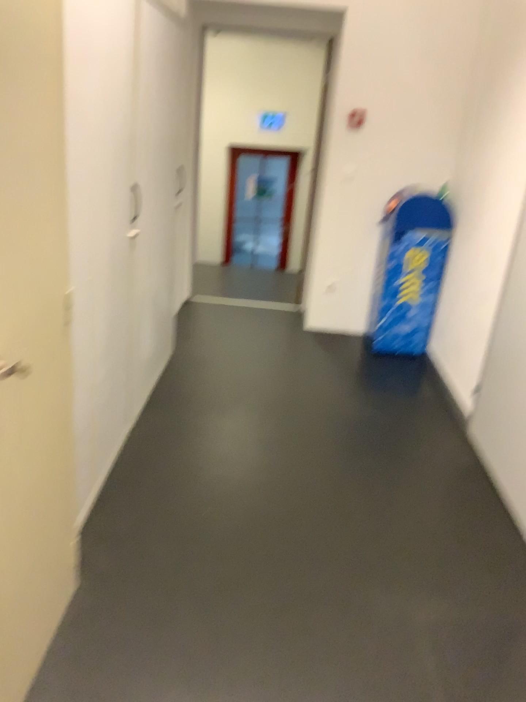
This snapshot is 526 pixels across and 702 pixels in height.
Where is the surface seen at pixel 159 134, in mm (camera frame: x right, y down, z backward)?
(-508, -1028, -2900)

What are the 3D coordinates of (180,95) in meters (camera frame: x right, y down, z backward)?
(-0.54, -1.65, -3.93)

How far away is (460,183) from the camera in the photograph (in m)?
3.82

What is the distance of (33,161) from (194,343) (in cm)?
282

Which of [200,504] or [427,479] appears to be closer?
[200,504]

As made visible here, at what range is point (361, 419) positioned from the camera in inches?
125

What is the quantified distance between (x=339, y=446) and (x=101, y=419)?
3.92ft

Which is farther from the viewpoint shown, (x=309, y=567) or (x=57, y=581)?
(x=309, y=567)

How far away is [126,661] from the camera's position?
164 cm

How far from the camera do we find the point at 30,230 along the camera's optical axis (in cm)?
126

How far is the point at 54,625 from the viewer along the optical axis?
1705 mm

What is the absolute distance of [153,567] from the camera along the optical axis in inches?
78.9

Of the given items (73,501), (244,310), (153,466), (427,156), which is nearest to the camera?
(73,501)

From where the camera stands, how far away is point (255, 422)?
119 inches

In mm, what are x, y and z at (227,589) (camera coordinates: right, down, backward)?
(-114, 811, -1941)

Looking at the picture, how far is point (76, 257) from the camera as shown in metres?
1.67

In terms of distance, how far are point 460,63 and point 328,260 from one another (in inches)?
59.7

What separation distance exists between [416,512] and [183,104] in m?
3.12

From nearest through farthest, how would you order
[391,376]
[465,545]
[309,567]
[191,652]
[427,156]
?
[191,652]
[309,567]
[465,545]
[391,376]
[427,156]

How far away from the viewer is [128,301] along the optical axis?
8.32 feet

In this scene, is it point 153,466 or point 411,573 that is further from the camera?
point 153,466

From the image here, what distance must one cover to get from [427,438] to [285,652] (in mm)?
1583

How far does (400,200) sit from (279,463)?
6.50ft
